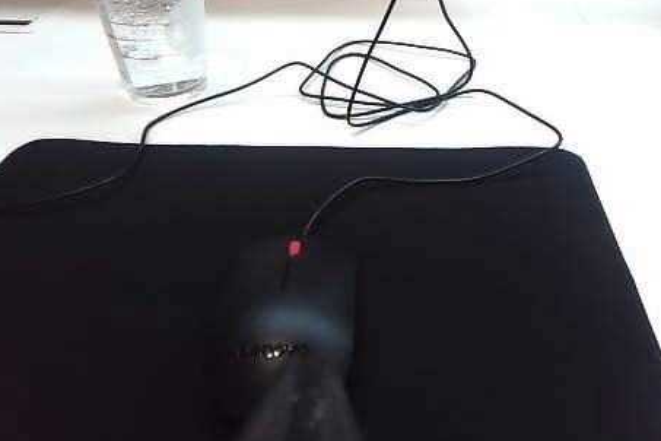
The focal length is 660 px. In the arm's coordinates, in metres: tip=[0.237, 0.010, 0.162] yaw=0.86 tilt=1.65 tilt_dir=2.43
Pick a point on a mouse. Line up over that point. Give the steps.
Mouse: at (283, 313)
Going straight down, the gripper lands: below the image
Offset right in the image ≈ -0.030 m
Offset up in the image ≈ 0.128 m
Image right, in the arm's axes = (cos(yaw), sin(yaw)) = (cos(0.86), sin(0.86)) = (0.652, 0.758)
Image up, in the arm's axes = (-sin(yaw), cos(yaw)) = (-0.758, 0.652)
Move = offset right × image right + offset up × image up = -0.030 × (0.652, 0.758) + 0.128 × (-0.758, 0.652) = (-0.117, 0.061) m
Target = tip + move = (0.237, 0.010) + (-0.117, 0.061) = (0.120, 0.071) m
Length of the move = √((-0.117)² + 0.061²) = 0.132 m
Lined up before moving (within 0.02 m)? 0.132 ≥ 0.02, so no
